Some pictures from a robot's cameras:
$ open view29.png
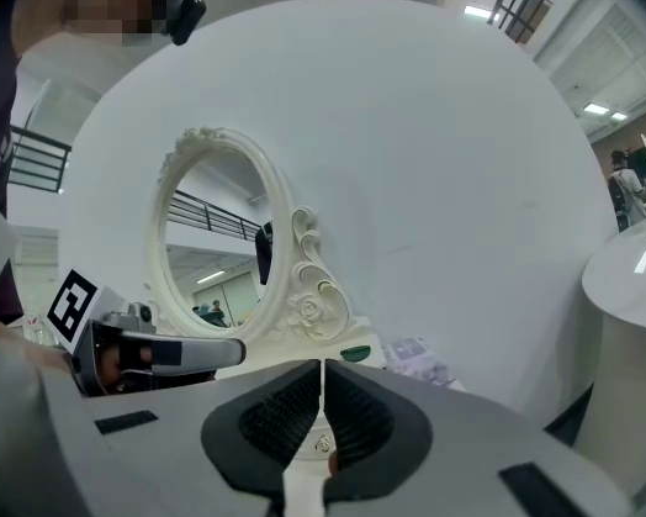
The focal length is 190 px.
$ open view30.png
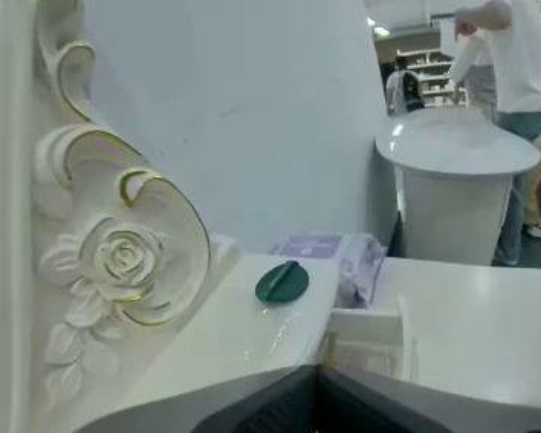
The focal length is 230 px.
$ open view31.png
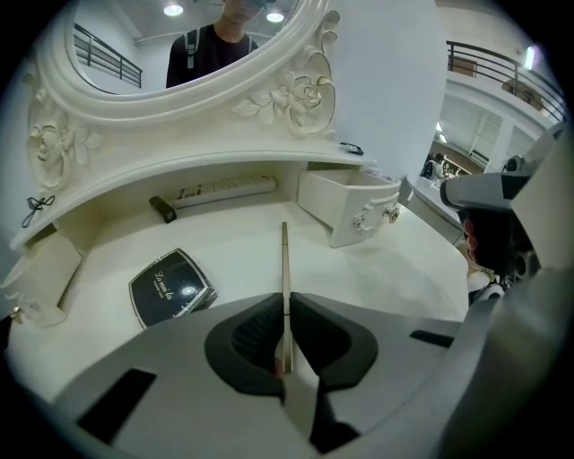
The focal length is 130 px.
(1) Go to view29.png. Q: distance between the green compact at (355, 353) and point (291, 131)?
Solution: My estimate is 22.7 inches.
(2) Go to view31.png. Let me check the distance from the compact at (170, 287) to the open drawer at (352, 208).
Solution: Looks like 7.3 inches.
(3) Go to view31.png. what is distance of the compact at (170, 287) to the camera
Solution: It's 3.4 inches away.
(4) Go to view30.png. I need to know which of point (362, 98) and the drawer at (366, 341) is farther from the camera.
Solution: Point (362, 98) is further.
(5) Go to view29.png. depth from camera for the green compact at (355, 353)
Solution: I'd estimate 12.3 inches.
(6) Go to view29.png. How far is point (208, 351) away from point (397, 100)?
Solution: Roughly 27.9 inches.
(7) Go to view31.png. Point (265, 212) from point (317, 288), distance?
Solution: About 5.4 inches apart.
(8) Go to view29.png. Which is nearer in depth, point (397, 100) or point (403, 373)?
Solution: I'd say point (403, 373).
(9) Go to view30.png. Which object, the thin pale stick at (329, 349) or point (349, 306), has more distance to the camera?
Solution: The more distant is point (349, 306).
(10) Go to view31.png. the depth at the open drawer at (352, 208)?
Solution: It's about 5.4 inches away.
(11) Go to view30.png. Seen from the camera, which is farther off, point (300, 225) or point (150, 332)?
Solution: Looks like point (300, 225).
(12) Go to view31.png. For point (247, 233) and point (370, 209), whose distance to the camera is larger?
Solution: Point (247, 233), I'd say.
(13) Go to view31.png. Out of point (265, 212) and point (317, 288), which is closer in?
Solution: Point (317, 288) is closer.
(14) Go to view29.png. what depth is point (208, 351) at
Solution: That's 4.9 inches.
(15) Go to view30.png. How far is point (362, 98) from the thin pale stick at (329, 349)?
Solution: Estimated: 37.1 inches.
